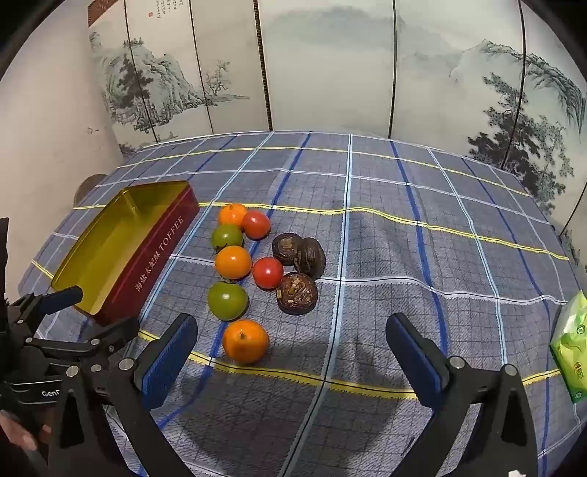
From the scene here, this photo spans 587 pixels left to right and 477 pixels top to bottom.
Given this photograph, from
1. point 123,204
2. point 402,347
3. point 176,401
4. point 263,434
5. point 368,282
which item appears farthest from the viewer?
point 123,204

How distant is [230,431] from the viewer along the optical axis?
120 millimetres

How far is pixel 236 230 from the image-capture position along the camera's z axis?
0.814 ft

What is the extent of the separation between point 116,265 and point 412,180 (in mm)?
511

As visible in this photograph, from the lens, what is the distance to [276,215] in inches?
11.96

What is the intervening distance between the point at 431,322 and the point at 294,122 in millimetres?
887

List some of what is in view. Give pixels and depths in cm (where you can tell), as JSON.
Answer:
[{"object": "mandarin", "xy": [245, 340], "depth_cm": 16.4}, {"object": "red tomato", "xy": [267, 272], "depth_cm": 21.1}, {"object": "green tomato", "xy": [228, 301], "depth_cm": 18.8}, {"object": "orange tomato", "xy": [233, 261], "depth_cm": 22.0}, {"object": "green packet", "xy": [571, 349]}]

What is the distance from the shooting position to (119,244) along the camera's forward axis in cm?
29.5

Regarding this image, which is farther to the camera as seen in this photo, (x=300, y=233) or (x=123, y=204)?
(x=123, y=204)

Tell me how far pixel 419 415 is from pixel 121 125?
80.57 inches

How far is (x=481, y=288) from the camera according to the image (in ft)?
0.639

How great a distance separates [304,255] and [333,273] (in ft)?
0.147

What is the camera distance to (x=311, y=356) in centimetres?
17.2

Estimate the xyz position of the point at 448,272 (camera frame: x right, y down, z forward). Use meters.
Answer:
(0.184, 0.027, 0.217)

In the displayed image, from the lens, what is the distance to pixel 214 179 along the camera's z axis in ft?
1.298

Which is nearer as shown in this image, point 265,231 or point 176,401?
point 176,401

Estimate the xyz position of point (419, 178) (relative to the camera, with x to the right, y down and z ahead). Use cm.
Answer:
(24.0, -13.3, 35.8)

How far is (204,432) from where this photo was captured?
12.0cm
